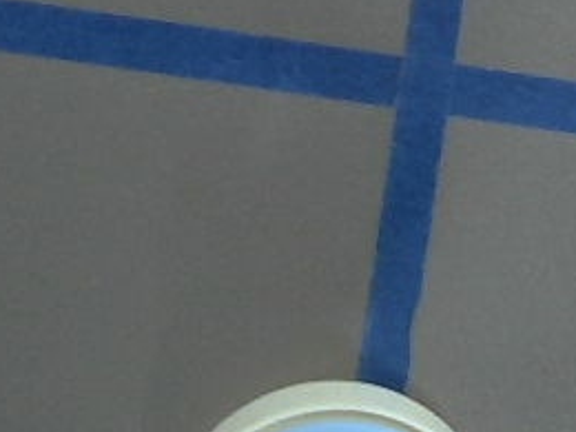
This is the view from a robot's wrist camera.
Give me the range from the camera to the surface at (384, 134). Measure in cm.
around 19.6 cm
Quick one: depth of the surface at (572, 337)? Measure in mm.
around 201 mm
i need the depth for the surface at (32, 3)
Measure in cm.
around 19.1 cm
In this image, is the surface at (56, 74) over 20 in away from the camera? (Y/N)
N
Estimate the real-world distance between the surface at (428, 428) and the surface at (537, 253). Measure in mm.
around 39 mm
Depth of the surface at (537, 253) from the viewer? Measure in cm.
around 19.8 cm
